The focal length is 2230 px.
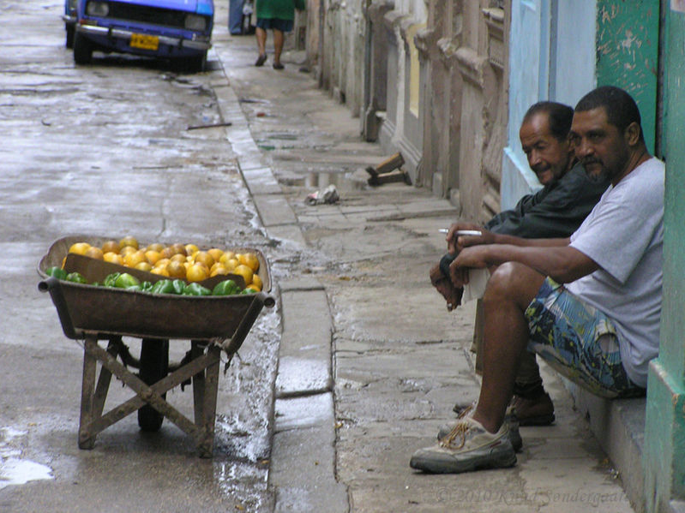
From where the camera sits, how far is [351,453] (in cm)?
877

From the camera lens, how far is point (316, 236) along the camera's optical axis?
17375 millimetres

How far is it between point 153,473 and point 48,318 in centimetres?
435

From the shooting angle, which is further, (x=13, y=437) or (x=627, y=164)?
(x=13, y=437)

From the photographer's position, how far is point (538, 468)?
323 inches

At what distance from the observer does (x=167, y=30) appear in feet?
122

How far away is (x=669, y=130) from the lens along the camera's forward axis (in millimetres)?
6563

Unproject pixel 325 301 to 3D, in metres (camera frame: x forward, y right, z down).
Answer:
(13.38, -0.10, 0.27)

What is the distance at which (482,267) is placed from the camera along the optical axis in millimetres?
8188

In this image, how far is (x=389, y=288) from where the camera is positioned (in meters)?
14.1

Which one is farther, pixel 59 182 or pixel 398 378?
pixel 59 182

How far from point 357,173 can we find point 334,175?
17.3 inches

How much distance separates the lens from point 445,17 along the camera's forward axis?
1931cm

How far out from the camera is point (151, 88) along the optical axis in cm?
3487

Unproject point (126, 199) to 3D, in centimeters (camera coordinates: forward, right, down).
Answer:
(1969, -191, -50)

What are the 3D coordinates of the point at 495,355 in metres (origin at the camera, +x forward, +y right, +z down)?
(7.87, 0.54, 0.35)

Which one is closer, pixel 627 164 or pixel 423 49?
pixel 627 164

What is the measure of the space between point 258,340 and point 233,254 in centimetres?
281

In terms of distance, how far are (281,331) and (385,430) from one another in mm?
3381

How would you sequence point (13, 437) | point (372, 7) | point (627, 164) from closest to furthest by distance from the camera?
1. point (627, 164)
2. point (13, 437)
3. point (372, 7)

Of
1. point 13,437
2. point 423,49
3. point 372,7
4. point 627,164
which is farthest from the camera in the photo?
point 372,7

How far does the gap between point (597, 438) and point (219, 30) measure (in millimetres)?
48121

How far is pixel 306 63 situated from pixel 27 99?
36.5 ft
